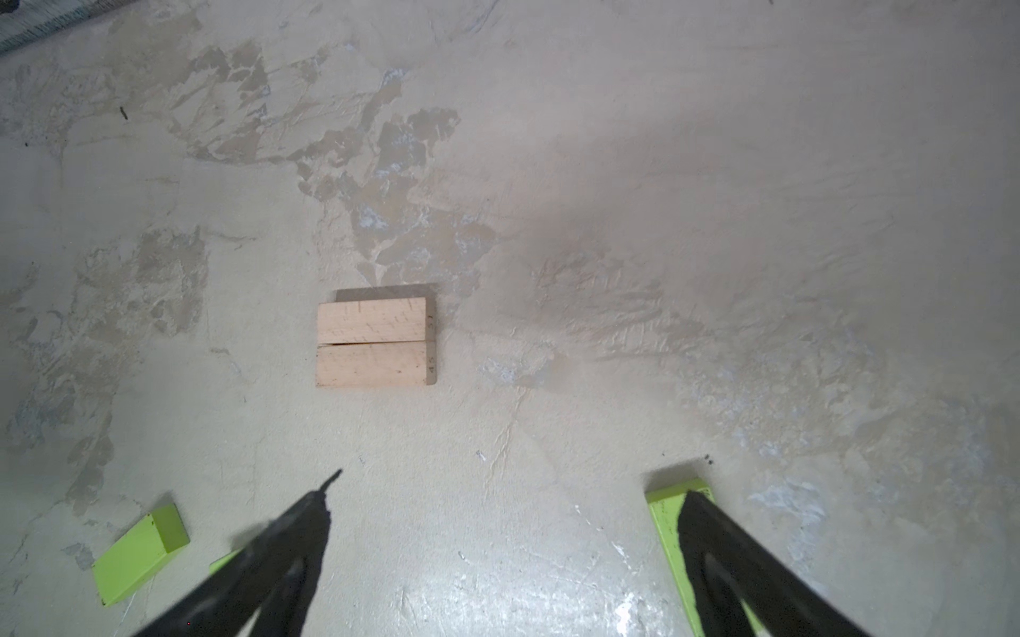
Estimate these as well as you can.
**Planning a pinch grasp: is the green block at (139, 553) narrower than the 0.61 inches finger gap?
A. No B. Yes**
A

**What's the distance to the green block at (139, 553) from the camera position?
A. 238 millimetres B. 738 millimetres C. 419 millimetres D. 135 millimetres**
A

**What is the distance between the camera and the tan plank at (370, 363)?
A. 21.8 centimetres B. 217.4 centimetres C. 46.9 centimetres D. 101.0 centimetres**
A

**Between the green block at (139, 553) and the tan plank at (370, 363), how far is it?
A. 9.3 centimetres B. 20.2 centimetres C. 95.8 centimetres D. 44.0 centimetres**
B

